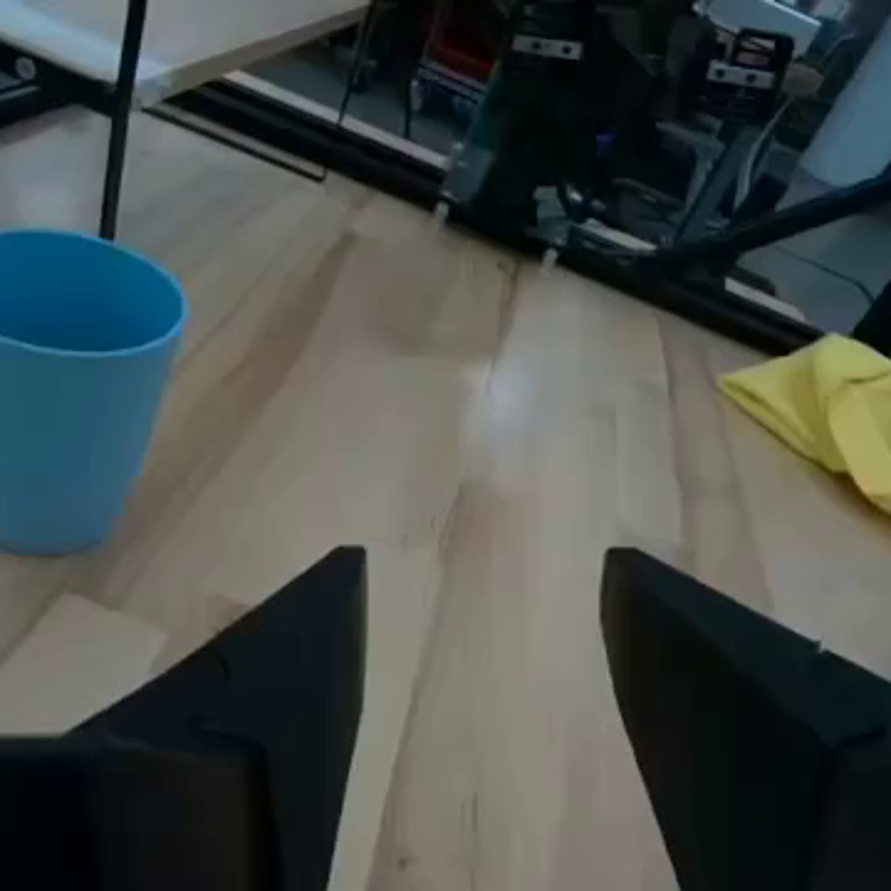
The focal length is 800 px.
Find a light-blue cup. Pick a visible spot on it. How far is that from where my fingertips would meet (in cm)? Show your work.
Where the fingertips would meet: at (498, 594), depth ≈ 11.0 cm
Light-blue cup: at (58, 310), depth ≈ 29.6 cm
Forward = object depth − fingertip depth = 29.6 − 11.0 = 18.6 cm
Right of the fingertips ≈ -14.6 cm
Down from the fingertips ≈ -7.2 cm
Total distance = √(forward² + right² + down²) = √(18.6² + (-14.6)² + (-7.2)²) = 24.7 cm
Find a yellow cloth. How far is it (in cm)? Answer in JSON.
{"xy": [845, 407], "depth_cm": 59.4}
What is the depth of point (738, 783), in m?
0.071
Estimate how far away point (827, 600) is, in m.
0.470
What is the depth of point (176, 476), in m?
0.361
